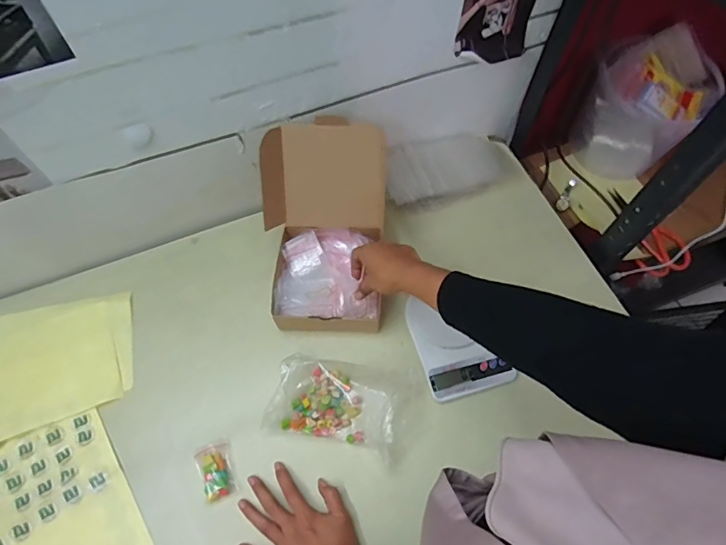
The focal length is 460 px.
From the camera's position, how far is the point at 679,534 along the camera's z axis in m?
0.203

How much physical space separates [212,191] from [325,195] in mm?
192

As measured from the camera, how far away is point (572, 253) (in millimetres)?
771

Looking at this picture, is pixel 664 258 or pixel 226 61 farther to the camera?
pixel 664 258

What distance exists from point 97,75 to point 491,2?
0.504m

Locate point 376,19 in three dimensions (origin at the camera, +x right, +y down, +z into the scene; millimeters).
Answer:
(16, -318, 591)

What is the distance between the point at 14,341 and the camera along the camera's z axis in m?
0.700

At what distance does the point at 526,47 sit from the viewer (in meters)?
0.723

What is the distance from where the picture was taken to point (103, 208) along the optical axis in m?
0.723

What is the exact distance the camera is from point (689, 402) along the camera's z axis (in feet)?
1.111

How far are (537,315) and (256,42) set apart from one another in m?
0.448

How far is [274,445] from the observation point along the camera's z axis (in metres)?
0.647

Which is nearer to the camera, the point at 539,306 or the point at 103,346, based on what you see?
the point at 539,306

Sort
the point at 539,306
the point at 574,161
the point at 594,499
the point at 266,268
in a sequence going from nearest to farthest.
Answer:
the point at 594,499
the point at 539,306
the point at 266,268
the point at 574,161

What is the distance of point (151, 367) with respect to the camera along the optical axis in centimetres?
71.0

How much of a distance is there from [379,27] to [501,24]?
0.624 feet

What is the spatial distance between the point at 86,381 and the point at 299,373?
0.327 metres

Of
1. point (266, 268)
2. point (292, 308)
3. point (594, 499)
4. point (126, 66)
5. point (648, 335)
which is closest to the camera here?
point (594, 499)

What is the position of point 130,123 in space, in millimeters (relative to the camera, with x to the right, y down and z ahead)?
(-293, -187, 583)

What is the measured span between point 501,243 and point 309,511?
0.503 metres

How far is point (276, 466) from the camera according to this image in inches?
24.88

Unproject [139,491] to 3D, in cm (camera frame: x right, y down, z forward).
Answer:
(-30.5, 30.0, 62.0)

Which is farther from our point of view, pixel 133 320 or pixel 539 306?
pixel 133 320
